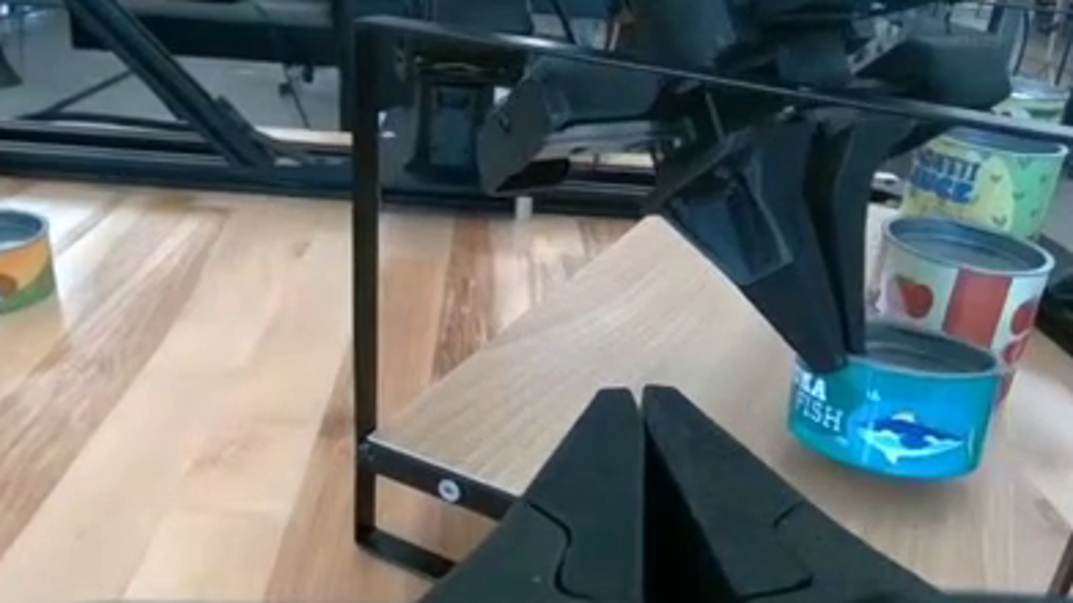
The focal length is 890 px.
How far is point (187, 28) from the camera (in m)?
1.027
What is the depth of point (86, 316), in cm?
45.0
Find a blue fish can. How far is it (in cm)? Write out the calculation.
Position in the image: (898, 404)
Edges: (795, 376), (989, 424)
Apparent size = √((989 − 795)² + (424 − 376)²) = 200 px
Actual size ≈ 6.4 cm
Depth = focal length × actual size / apparent size = 890 × 6.4 / 200 = 28.5 cm
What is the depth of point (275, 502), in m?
0.330
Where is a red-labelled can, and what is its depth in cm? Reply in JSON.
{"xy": [956, 289], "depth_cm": 33.2}
